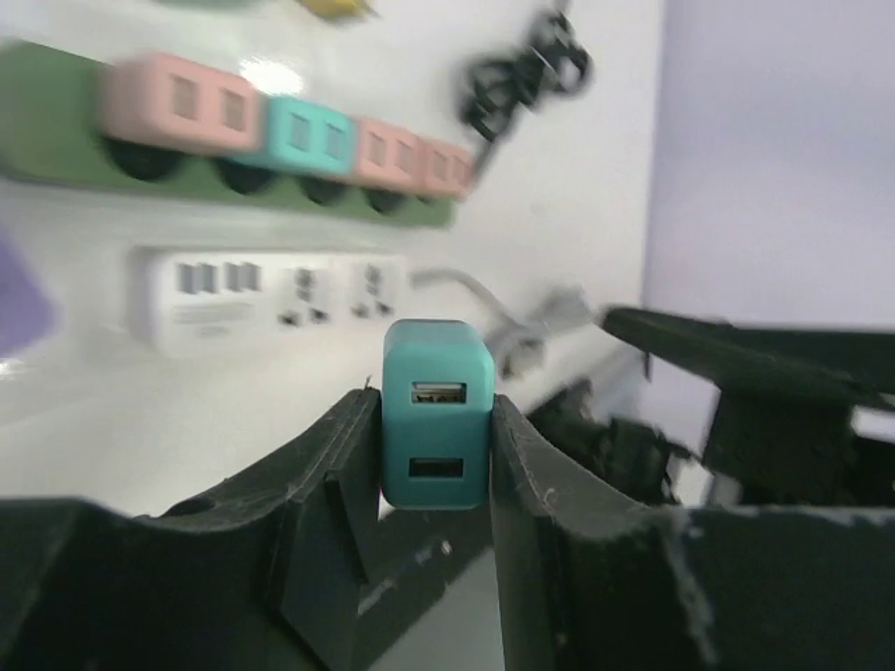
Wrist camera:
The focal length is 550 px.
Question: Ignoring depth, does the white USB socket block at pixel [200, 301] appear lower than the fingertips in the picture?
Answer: No.

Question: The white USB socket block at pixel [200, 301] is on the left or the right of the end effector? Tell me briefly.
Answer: Left, as far as I can tell.

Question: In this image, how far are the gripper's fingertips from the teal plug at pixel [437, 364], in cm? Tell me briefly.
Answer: roughly 2.6 centimeters

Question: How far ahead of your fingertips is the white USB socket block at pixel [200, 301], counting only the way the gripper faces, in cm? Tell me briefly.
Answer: About 8.7 centimeters, forward only.

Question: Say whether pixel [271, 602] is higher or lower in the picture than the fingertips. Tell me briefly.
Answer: Pixel [271, 602] is lower in the picture.

